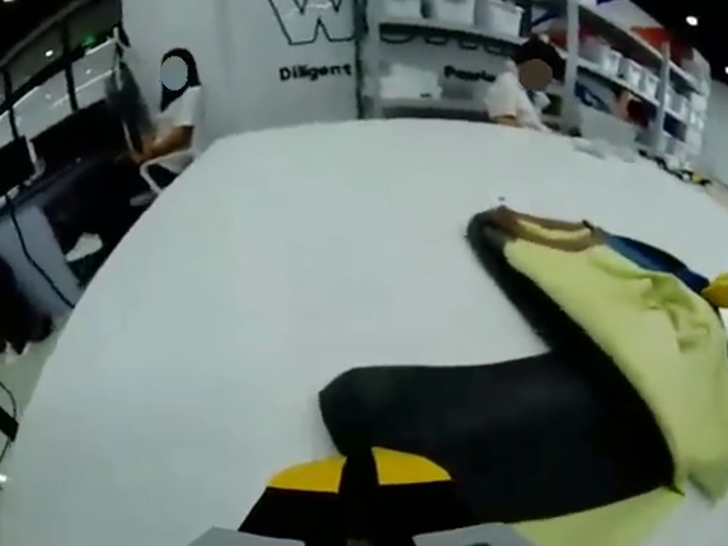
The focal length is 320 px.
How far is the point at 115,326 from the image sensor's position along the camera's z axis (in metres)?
0.206

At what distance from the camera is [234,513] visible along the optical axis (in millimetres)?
107

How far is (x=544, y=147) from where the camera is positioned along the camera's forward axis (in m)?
0.697

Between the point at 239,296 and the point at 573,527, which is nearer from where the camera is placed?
the point at 573,527

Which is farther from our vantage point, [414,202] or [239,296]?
[414,202]

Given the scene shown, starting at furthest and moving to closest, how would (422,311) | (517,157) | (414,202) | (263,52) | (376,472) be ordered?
1. (263,52)
2. (517,157)
3. (414,202)
4. (422,311)
5. (376,472)

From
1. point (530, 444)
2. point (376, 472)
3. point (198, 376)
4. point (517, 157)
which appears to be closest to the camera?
point (376, 472)

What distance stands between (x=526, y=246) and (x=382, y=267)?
0.126 meters

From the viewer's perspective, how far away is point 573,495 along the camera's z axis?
9.8 cm

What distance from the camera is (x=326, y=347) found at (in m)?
0.190

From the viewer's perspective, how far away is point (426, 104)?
177.4cm

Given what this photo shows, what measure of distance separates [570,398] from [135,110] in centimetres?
240.6

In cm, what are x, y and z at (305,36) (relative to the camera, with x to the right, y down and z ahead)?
(-40.0, -175.1, 185.5)

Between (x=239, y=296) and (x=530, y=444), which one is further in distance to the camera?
(x=239, y=296)

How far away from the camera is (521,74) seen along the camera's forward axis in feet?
3.978

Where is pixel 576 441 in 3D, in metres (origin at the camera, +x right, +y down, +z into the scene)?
(0.110, 0.081, 0.120)

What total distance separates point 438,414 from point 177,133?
1763mm

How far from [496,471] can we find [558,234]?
0.255 meters

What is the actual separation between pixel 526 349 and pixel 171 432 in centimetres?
22.1

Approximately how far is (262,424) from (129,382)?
106mm

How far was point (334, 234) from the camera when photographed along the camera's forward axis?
0.985 feet

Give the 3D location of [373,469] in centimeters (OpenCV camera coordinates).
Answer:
(0.4, 6.2, 8.8)

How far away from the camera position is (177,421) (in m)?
0.144
